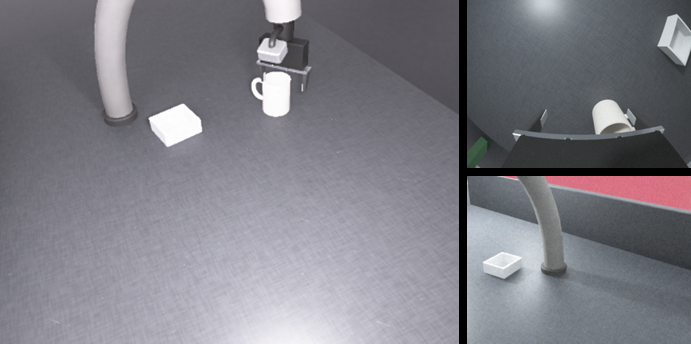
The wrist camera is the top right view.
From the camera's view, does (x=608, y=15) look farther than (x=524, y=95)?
No

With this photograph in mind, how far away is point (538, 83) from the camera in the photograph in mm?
238

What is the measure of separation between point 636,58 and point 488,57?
0.365 m

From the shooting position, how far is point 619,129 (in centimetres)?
21.8

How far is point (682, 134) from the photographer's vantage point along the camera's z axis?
0.967 feet

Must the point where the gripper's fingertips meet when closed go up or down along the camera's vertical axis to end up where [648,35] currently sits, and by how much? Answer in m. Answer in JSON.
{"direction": "up", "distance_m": 0.143}

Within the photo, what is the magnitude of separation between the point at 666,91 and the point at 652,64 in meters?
0.097

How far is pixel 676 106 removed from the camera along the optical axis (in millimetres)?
254

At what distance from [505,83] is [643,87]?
34.4cm

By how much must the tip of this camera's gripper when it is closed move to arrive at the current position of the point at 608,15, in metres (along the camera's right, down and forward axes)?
(0.052, -0.175, 0.075)

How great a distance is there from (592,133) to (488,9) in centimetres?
44.5

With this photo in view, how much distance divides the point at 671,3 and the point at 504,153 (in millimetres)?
2300

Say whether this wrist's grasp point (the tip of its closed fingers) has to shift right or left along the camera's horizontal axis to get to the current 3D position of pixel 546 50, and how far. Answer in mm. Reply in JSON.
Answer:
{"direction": "left", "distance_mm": 77}

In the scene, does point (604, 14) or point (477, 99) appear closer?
point (604, 14)

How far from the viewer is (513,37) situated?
0.208 metres

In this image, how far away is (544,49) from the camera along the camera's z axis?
0.217 m

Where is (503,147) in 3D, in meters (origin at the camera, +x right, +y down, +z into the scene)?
(-0.292, 0.246, 0.315)

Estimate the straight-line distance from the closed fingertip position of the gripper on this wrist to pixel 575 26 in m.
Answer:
0.172

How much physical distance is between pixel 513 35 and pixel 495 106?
21.0 centimetres

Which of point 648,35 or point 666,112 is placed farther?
point 666,112

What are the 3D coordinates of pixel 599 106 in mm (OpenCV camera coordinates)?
(43, 49, 231)

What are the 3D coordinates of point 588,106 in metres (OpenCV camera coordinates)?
(0.022, 0.052, 0.252)

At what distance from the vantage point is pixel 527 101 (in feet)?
0.826

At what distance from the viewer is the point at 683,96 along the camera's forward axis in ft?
0.801

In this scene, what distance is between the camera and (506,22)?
0.196 m
